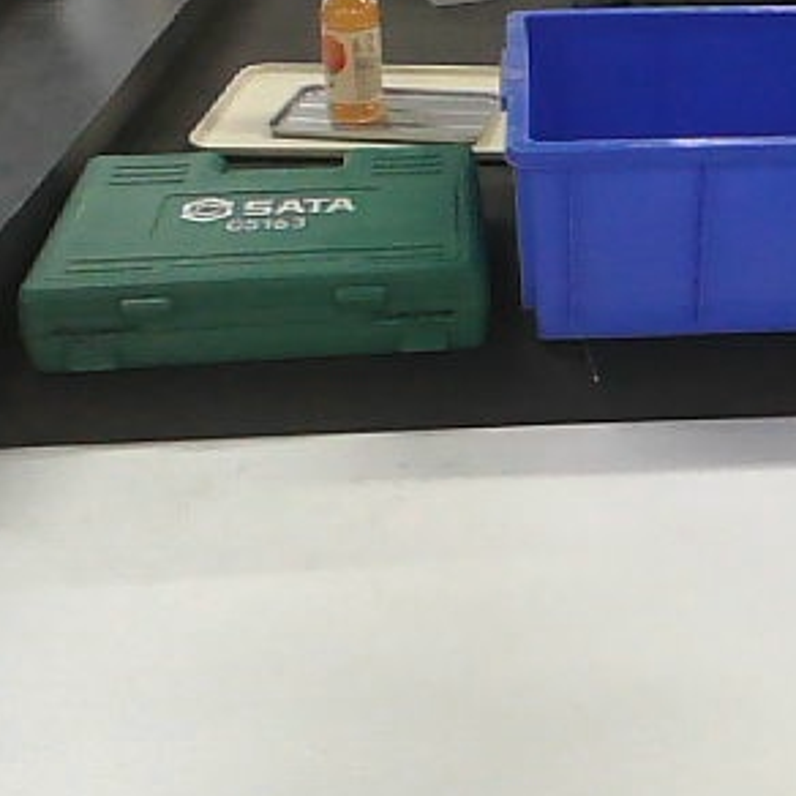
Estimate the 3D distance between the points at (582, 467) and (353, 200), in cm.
31.5
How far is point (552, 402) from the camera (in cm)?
102.0
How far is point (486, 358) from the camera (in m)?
1.04
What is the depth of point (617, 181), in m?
0.99
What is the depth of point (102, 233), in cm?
107.2
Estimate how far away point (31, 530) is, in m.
0.92
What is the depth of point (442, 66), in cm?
162.1
